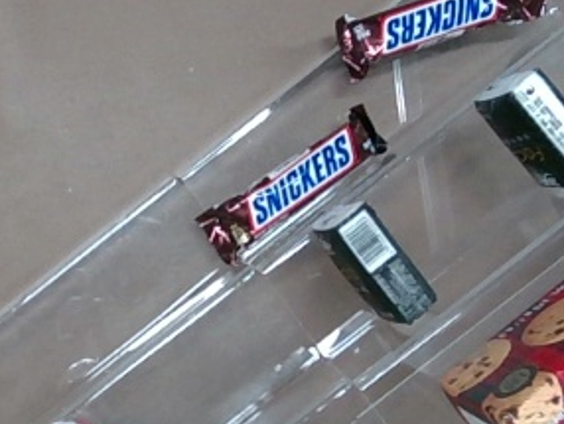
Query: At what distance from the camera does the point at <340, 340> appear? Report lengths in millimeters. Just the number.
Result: 582
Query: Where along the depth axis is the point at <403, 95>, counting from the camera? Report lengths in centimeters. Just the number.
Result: 59.3
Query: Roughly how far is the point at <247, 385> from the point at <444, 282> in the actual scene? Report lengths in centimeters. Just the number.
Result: 16.1
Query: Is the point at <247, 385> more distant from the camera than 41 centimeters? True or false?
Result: True.
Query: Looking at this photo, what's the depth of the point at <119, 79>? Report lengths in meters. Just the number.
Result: 0.566
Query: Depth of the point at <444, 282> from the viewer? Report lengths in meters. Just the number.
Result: 0.590
